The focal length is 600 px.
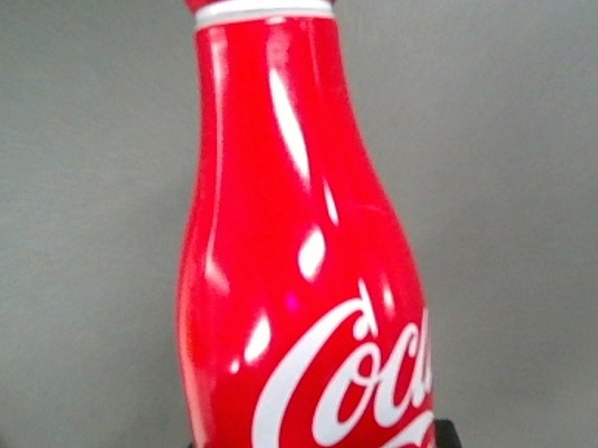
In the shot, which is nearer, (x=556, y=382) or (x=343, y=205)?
(x=343, y=205)

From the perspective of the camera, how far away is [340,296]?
101mm

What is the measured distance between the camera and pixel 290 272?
3.95 inches

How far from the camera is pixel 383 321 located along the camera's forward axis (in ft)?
0.340

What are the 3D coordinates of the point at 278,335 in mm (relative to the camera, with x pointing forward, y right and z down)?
(100, -3, 19)

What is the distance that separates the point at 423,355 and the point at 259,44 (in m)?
0.065

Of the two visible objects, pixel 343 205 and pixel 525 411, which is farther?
pixel 525 411

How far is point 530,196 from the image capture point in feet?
0.923

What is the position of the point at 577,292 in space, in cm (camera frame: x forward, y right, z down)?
(28.6, 14.0, 3.4)

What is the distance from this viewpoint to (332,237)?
0.102 metres

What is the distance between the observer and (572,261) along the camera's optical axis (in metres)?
0.285

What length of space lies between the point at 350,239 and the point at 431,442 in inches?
1.89

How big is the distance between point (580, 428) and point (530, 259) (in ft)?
0.310

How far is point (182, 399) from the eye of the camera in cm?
28.1

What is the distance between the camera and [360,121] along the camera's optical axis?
0.903ft

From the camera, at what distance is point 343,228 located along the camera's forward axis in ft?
0.338

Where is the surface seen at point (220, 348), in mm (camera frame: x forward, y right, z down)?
(104, -13, 21)

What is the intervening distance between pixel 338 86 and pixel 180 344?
0.184ft

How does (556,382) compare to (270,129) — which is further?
(556,382)
